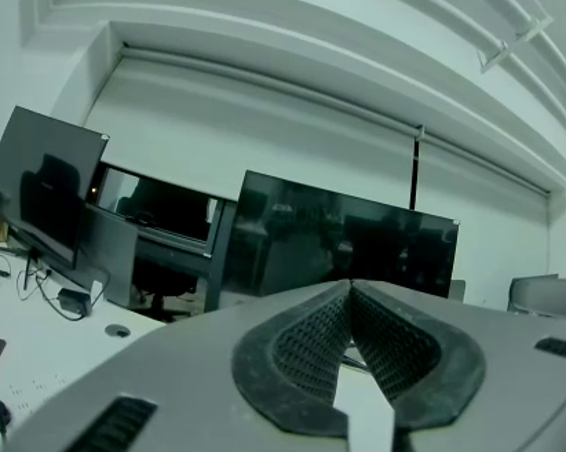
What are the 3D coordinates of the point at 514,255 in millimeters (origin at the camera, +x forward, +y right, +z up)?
(941, 1629, -326)

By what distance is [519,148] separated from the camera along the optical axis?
2.352 feet

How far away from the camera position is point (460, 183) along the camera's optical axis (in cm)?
91.3

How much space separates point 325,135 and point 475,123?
0.854 m

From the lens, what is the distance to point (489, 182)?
922mm

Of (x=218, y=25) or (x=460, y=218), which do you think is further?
(x=460, y=218)

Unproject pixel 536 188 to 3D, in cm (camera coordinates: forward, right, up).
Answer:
(91.7, 212.0, 20.5)

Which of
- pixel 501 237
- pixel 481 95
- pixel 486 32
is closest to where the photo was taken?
pixel 486 32

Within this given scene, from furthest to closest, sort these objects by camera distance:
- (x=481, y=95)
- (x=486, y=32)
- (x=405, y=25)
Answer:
(x=481, y=95)
(x=405, y=25)
(x=486, y=32)

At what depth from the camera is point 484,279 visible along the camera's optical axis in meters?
0.925

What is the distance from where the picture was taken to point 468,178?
0.915 metres

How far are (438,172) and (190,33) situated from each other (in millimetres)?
1433

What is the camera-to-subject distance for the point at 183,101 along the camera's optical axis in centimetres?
85.2

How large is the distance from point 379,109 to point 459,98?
19.08 inches

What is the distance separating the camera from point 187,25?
64.3cm

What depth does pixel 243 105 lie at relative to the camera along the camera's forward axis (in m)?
0.864

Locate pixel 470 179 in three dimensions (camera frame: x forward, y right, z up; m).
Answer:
(0.916, 1.136, 0.243)

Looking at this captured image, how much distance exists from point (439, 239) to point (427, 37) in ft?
3.154

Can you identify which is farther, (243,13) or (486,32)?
(243,13)

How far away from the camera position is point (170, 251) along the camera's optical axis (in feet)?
3.024

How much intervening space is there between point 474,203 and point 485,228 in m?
0.195

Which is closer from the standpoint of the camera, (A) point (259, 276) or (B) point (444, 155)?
(A) point (259, 276)
